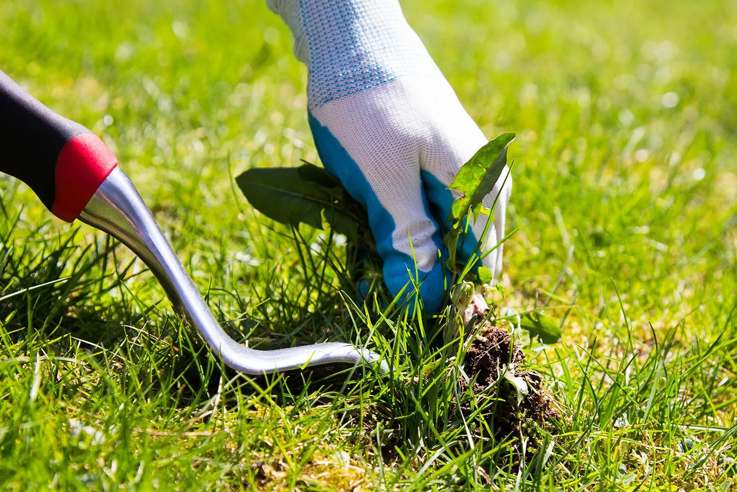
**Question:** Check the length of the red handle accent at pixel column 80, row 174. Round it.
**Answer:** Approximately 4 centimetres

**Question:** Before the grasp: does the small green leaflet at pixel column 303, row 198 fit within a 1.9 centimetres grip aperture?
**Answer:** No

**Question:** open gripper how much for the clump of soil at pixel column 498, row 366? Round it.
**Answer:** Approximately 4 centimetres

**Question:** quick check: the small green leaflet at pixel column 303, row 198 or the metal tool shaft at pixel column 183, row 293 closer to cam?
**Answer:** The metal tool shaft

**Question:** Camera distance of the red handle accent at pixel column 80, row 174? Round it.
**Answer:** Approximately 47 centimetres

